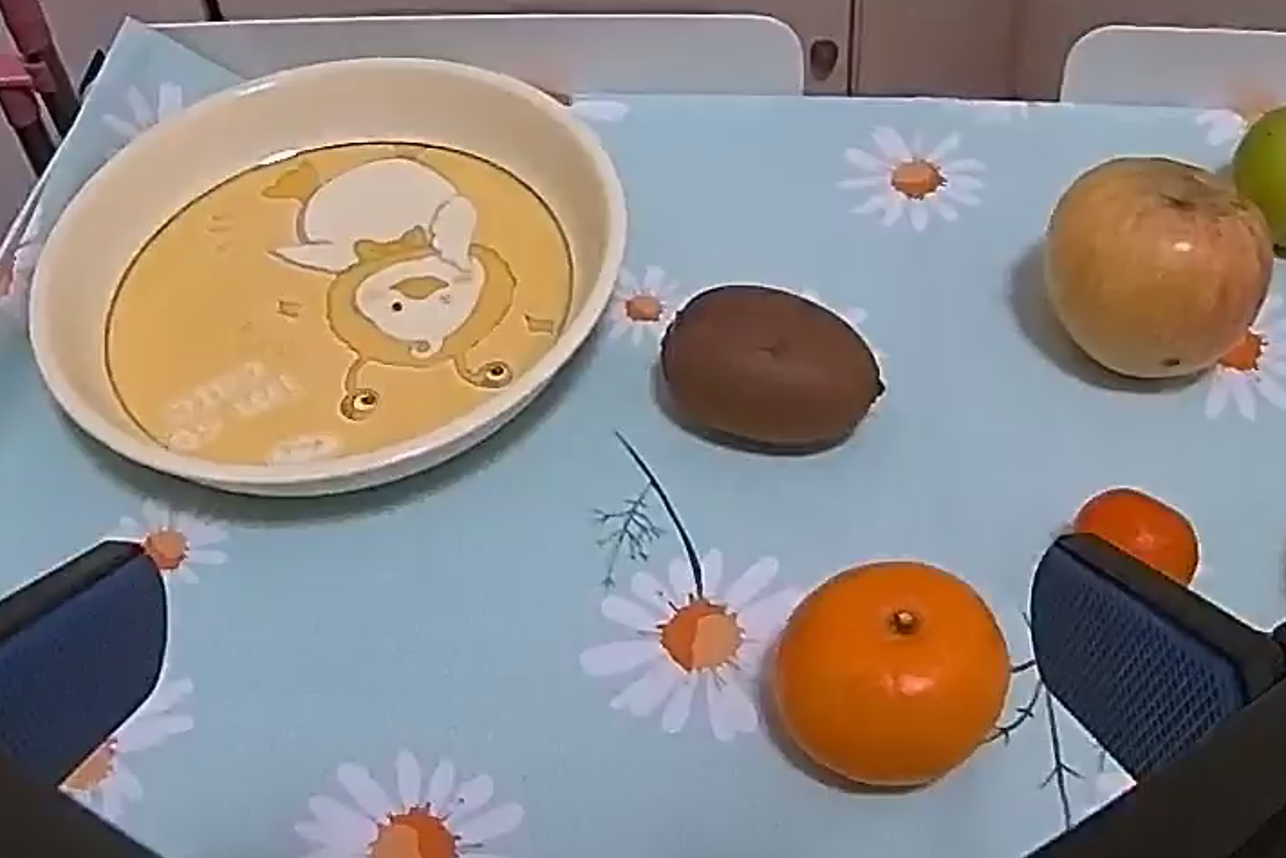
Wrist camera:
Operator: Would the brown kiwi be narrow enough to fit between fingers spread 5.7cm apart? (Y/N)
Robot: Y
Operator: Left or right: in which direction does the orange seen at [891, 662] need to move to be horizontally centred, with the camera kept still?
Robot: left
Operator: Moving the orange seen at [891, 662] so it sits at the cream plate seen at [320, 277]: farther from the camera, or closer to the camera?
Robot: farther
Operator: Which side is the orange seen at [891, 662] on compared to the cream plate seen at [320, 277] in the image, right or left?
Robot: right
